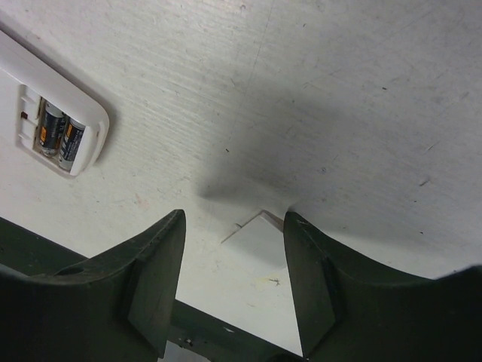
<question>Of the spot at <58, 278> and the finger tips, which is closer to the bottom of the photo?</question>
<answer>The spot at <58, 278> is closer to the bottom edge than the finger tips.</answer>
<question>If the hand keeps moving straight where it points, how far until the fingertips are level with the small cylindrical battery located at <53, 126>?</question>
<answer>Estimated 1.0 inches.</answer>
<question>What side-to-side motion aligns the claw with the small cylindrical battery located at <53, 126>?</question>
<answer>From here, 3.3 inches to the left.</answer>
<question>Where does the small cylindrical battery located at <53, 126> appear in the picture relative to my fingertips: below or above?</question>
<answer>In the picture, the small cylindrical battery located at <53, 126> is above the fingertips.</answer>
